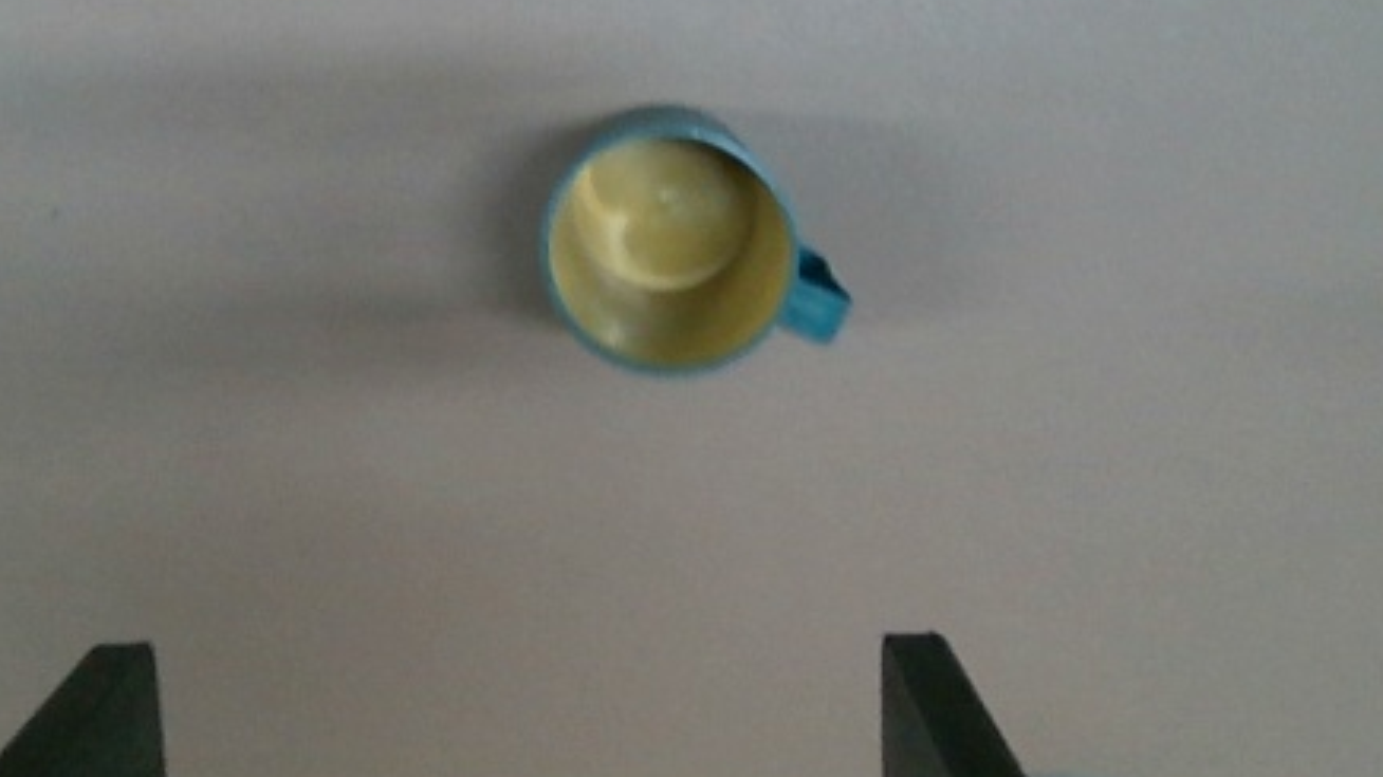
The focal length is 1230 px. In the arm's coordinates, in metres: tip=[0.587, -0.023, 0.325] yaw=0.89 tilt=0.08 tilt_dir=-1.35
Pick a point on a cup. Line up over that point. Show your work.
Cup: at (674, 252)
Going straight down, the gripper lands at: (614, 208)
Offset right in the image ~ 0.024 m
Offset up in the image ~ -0.017 m
Image right, in the arm's axes = (cos(yaw), sin(yaw)) = (cos(0.89), sin(0.89)) = (0.629, 0.777)
Image up, in the arm's axes = (-sin(yaw), cos(yaw)) = (-0.777, 0.629)
Move = offset right * image right + offset up * image up = 0.024 * (0.629, 0.777) + (-0.017) * (-0.777, 0.629) = (0.028, 0.008) m
Target = tip + move = (0.587, -0.023) + (0.028, 0.008) = (0.615, -0.015) m
Distance to move = sqrt(0.028**2 + 0.008**2) = 0.029 m
Already lined up (within 0.02 m)? 0.029 >= 0.02, so no
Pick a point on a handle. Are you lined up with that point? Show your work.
Handle: at (813, 312)
Going straight down, the gripper lands at: (614, 208)
Offset right in the image ~ 0.076 m
Offset up in the image ~ -0.034 m
Image right, in the arm's axes = (cos(yaw), sin(yaw)) = (cos(0.89), sin(0.89)) = (0.629, 0.777)
Image up, in the arm's axes = (-sin(yaw), cos(yaw)) = (-0.777, 0.629)
Move = offset right * image right + offset up * image up = 0.076 * (0.629, 0.777) + (-0.034) * (-0.777, 0.629) = (0.074, 0.038) m
Target = tip + move = (0.587, -0.023) + (0.074, 0.038) = (0.661, 0.015) m
Distance to move = sqrt(0.074**2 + 0.038**2) = 0.083 m
Lined up (within 0.02 m)? 0.083 >= 0.02, so no
